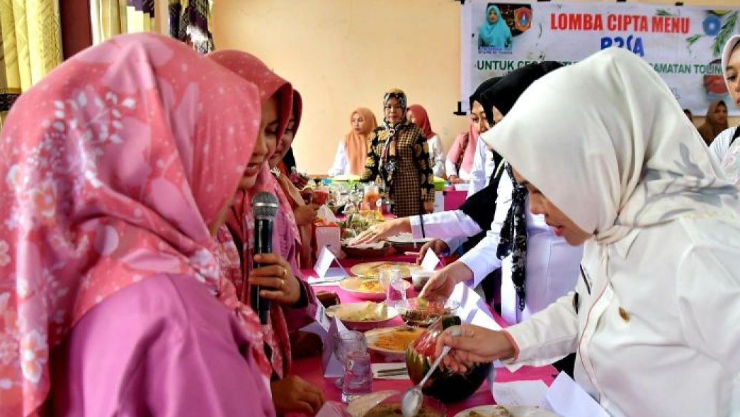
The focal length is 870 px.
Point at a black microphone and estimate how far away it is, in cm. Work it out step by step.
Position in the image: (263, 245)
Endpoints: (261, 323), (265, 191)
Apparent size = sqrt((265 - 261)**2 + (323 - 191)**2) = 132 px
Physical size ~ 25.7 cm
Depth = focal length * physical size / apparent size = 870 * 25.7 / 132 = 169.4 cm
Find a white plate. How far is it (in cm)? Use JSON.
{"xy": [516, 413], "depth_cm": 173.9}
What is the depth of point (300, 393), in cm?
168.7
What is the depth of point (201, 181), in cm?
132.6
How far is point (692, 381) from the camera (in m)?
1.575
